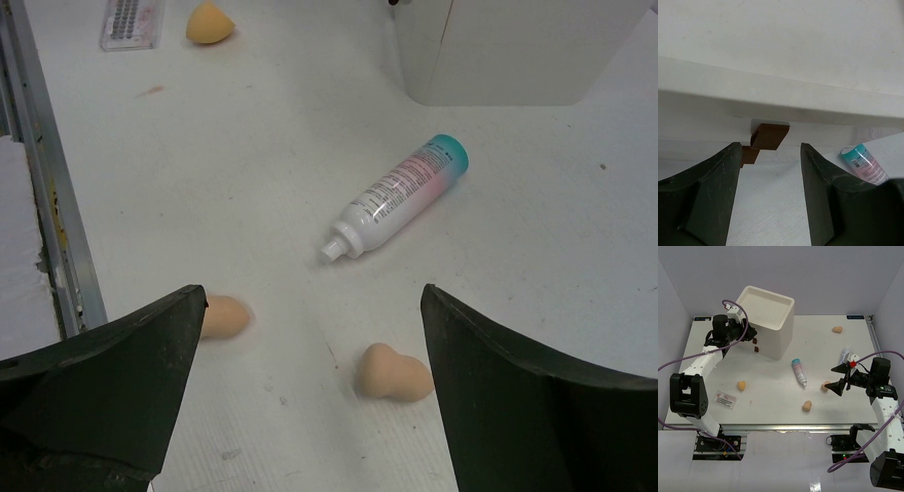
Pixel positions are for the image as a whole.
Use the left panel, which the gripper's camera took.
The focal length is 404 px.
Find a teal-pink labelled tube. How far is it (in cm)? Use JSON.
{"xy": [396, 198], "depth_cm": 33.2}
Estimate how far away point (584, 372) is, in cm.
7.4
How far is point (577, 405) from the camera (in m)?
0.06
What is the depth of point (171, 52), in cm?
46.5
